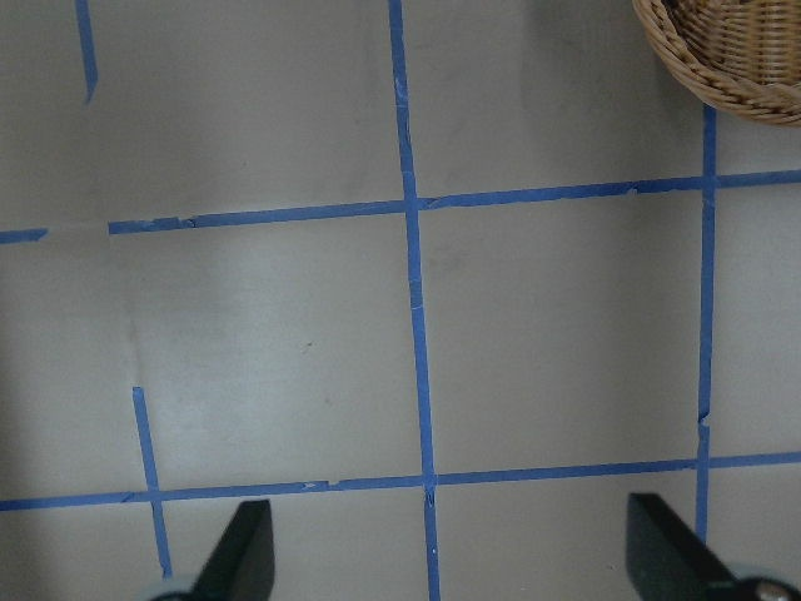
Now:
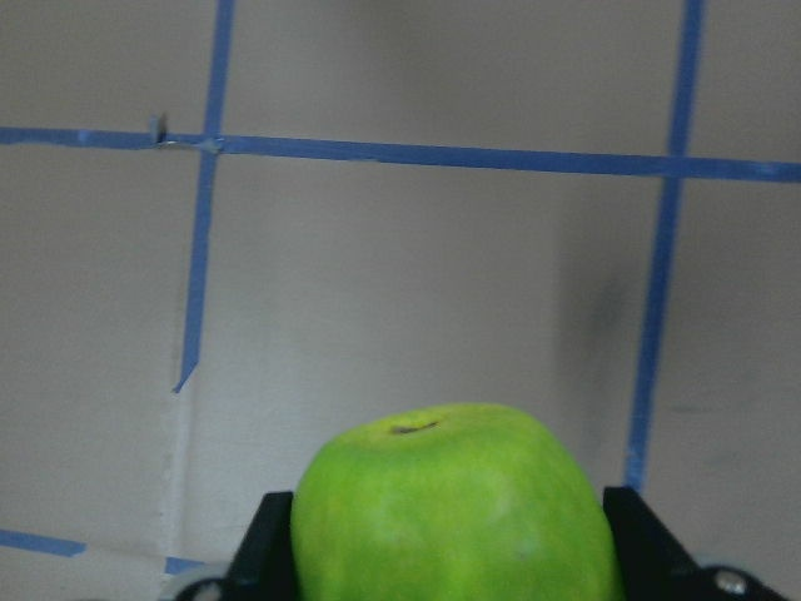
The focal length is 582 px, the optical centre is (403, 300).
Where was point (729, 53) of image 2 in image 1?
out of view
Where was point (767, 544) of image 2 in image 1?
[485, 125]
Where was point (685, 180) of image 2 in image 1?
out of view
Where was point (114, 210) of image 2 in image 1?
out of view
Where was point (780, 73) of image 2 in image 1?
out of view
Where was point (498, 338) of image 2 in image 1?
[297, 21]
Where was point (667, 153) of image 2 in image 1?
out of view
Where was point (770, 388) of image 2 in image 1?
[470, 22]
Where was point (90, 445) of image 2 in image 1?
[34, 156]
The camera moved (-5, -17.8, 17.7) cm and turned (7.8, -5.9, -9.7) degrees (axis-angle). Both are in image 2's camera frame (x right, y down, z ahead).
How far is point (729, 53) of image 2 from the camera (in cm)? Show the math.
In image 1: out of view, so can't triangulate
Estimated depth ≈ 28.1 cm
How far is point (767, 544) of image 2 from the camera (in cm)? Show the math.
In image 1: (485, 125)
Lens distortion: small
Corrected for the turn = (485, 125) rotated by (-7.8, 5.9, 9.7) degrees = (565, 226)
Shift in y = 226 - 544 = -318 px
Pixels from centre = 226 - 300 = -74 px
Depth = (focal length · move down - pixels from centre · move ahead) / shift = (582 · (-17.8) - (-74) · 17.7) / (-318) = (-10359.6 - (-1309.8)) / (-318) = -9049.8 / (-318) = 28.5 cm
